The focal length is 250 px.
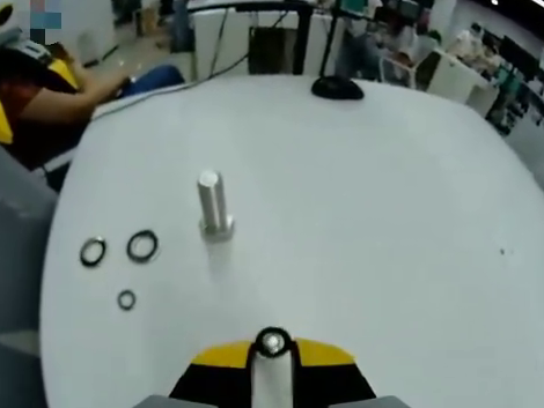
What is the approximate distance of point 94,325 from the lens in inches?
5.96

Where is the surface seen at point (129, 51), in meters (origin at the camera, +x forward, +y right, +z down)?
(3.127, -2.407, -2.764)

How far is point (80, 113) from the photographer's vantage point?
460mm

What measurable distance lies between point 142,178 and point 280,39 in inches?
77.51

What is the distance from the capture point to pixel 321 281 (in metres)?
0.201

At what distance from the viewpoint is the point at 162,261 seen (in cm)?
19.9

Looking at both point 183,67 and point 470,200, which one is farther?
point 183,67

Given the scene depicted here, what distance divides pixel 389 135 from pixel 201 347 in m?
0.398

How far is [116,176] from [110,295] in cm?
15.5

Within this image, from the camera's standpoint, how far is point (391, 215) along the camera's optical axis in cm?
25.7

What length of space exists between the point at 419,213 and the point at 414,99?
1.407 feet

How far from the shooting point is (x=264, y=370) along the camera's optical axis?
0.492ft

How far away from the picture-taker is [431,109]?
50.7 centimetres

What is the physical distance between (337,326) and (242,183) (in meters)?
0.173

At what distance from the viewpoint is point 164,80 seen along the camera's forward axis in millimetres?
654

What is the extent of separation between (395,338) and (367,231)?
111 mm

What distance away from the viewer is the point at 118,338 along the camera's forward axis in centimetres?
15.0

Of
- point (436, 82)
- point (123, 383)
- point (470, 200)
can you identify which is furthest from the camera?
point (436, 82)

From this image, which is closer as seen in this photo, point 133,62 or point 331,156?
point 331,156

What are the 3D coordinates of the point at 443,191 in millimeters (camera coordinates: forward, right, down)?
(301, 255, -27)

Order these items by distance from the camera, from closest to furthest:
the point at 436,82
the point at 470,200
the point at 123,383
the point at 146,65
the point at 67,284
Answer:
the point at 123,383 → the point at 67,284 → the point at 470,200 → the point at 436,82 → the point at 146,65

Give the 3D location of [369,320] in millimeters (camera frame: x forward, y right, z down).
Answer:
(180, 85, 97)
